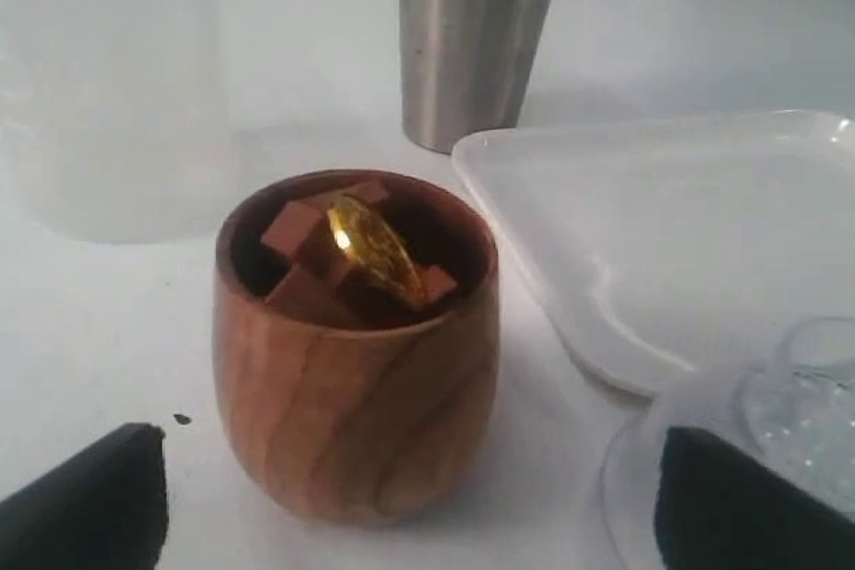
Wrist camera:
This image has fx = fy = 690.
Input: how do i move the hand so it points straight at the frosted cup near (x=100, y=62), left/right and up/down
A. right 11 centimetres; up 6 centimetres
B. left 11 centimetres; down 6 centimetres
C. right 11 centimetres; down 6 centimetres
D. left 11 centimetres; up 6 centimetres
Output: D
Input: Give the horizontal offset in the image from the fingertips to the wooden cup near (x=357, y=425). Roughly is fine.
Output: left 1 centimetre
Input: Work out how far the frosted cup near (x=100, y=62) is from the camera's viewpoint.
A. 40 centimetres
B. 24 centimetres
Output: B
